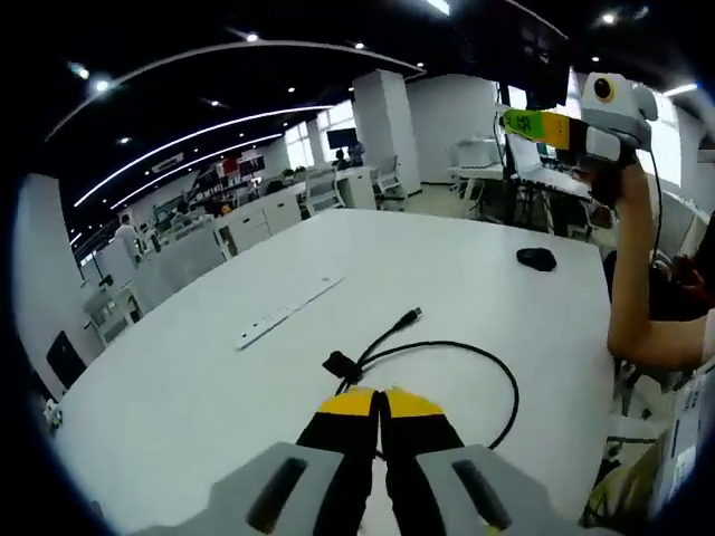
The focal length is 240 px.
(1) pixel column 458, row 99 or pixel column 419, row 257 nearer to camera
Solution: Pixel column 419, row 257
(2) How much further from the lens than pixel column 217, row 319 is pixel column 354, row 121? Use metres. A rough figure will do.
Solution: Approx. 4.3 meters
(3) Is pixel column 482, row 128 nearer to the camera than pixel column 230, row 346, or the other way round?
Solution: Pixel column 230, row 346
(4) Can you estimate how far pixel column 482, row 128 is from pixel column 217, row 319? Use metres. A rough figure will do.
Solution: Approx. 4.9 meters
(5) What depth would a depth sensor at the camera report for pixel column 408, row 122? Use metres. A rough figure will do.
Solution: Approx. 3.8 meters
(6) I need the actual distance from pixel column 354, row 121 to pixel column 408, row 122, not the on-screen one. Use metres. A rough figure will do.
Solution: Approx. 1.7 meters
